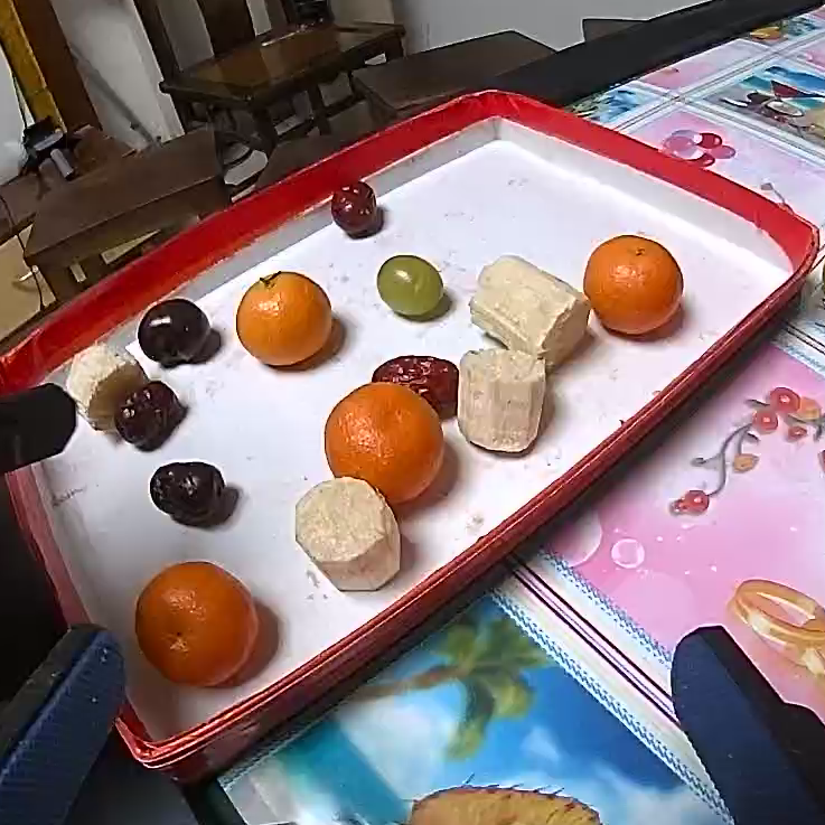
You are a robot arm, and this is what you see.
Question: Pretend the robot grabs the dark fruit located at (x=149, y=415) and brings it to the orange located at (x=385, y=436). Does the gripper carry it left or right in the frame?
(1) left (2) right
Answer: (2)

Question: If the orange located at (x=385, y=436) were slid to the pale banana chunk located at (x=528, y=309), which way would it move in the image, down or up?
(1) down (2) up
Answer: (2)

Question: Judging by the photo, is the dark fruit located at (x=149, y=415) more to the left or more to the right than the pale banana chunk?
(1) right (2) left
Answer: (2)

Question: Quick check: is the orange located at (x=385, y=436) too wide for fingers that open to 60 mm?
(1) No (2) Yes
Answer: (1)

